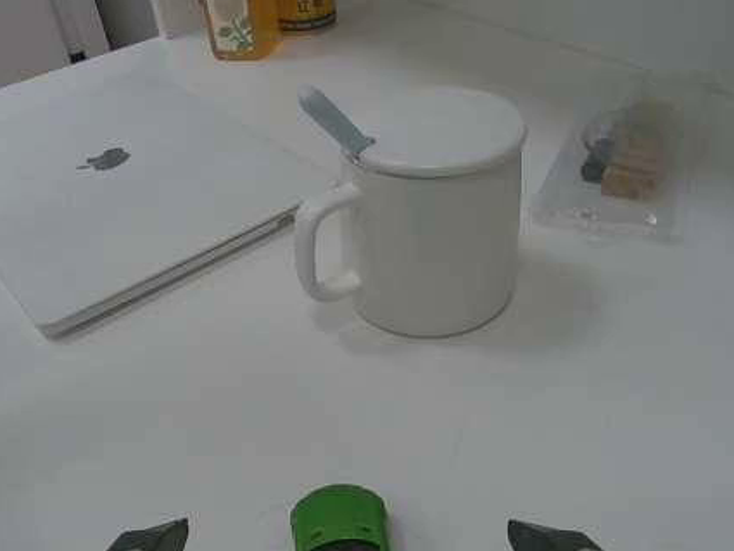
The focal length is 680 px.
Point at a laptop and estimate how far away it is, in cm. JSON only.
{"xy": [101, 196], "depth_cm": 47.2}
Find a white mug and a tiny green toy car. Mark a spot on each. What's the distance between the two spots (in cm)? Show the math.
White mug: at (430, 196), depth ~ 29.6 cm
Tiny green toy car: at (342, 546), depth ~ 25.1 cm
Difference in the image plane ~ 14.8 cm
Depth difference = 29.6 - 25.1 = 4.5 cm
Total distance = sqrt(difference in the image plane**2 + depth difference**2) = sqrt(14.8**2 + 4.5**2) = 15.5 cm
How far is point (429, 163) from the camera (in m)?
0.288
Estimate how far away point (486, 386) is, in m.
0.326
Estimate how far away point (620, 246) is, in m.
0.391
